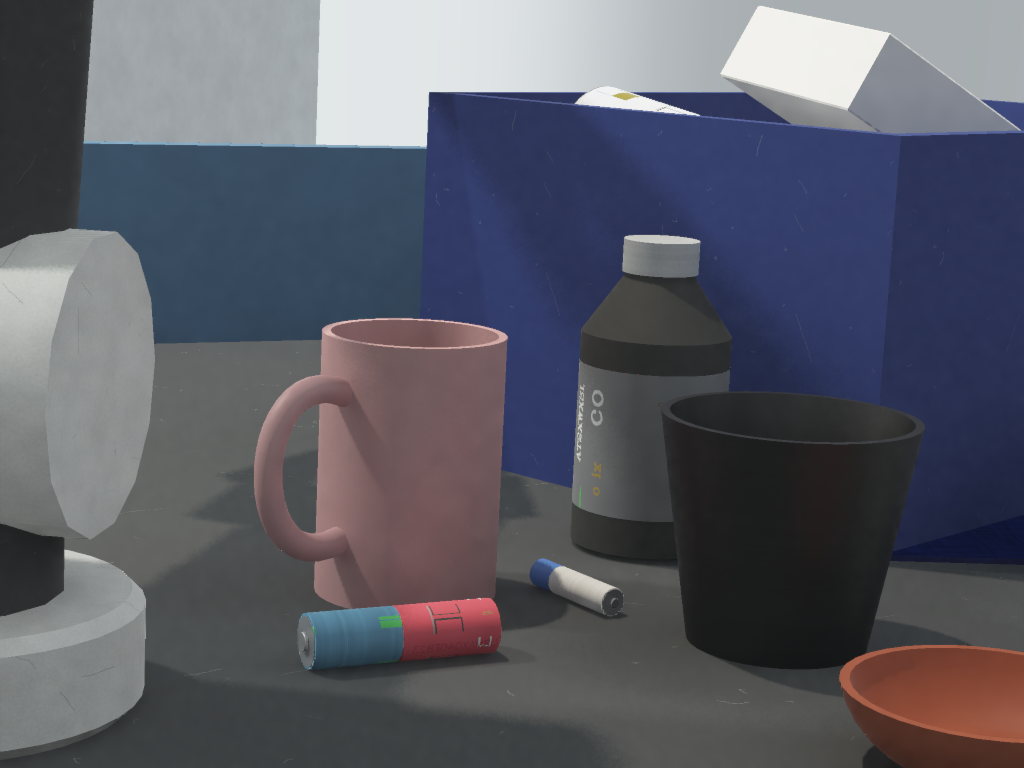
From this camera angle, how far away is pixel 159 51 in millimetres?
5291

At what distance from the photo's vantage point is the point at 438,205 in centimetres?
98.3

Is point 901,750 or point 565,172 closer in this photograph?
point 901,750

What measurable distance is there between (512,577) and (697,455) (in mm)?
129

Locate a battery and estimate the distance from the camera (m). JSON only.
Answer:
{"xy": [577, 587], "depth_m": 0.756}

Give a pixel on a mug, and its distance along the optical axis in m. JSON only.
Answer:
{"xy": [396, 462], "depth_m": 0.728}

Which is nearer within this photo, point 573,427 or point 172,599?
point 172,599

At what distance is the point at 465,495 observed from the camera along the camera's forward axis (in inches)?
29.03

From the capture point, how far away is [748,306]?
86.4 cm

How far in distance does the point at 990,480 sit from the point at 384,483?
299mm

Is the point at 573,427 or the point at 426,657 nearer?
the point at 426,657

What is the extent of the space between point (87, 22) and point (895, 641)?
346 millimetres

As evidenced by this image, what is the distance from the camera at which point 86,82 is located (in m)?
0.616

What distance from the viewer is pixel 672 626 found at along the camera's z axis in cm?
74.0

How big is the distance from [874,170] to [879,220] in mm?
19

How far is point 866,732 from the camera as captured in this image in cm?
59.7

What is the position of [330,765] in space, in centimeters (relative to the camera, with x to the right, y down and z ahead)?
(-5.1, 10.8, 59.2)

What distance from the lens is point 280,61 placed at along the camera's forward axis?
585.0cm

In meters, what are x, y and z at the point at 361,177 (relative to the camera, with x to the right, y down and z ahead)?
(-0.095, -0.131, 1.329)
